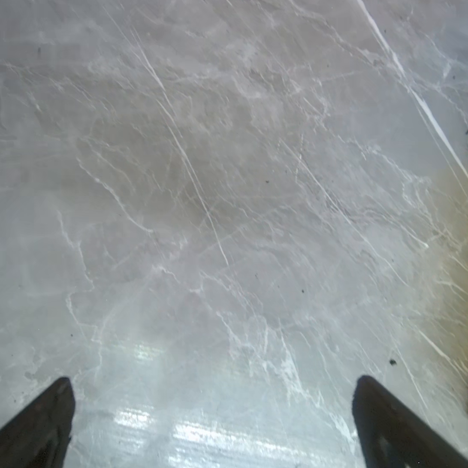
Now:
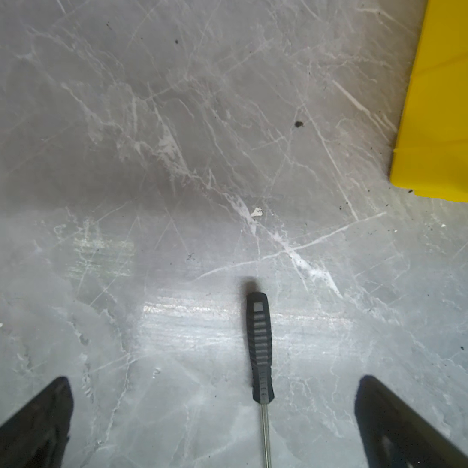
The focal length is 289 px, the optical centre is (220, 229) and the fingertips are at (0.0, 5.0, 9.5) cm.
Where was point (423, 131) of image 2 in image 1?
out of view
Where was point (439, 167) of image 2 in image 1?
out of view
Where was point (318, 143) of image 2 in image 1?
[408, 379]
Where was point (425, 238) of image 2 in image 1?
out of view
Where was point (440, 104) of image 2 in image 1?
out of view
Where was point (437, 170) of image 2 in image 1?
out of view
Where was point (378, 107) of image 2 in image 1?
[457, 355]
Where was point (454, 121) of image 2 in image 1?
out of view
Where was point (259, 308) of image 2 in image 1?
out of view
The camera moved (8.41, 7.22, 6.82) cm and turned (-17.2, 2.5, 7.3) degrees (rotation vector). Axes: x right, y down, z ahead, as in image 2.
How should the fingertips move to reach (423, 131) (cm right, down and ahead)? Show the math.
Same point in image 1: out of view, so can't triangulate
Depth ≈ 16.8 cm
Right of the camera ≈ 11.9 cm
Down from the camera ≈ -5.4 cm
From the fingertips = (right, down, depth) - fingertips = (11.9, -5.4, 16.8) - (0.0, 5.0, 9.5) = (11.9, -10.4, 7.3) cm
Between the fingers? no
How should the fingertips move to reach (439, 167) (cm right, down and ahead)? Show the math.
Same point in image 1: out of view, so can't triangulate
Depth ≈ 15.4 cm
Right of the camera ≈ 11.7 cm
Down from the camera ≈ -3.1 cm
From the fingertips = (right, down, depth) - fingertips = (11.7, -3.1, 15.4) - (0.0, 5.0, 9.5) = (11.7, -8.1, 5.9) cm
Between the fingers? no
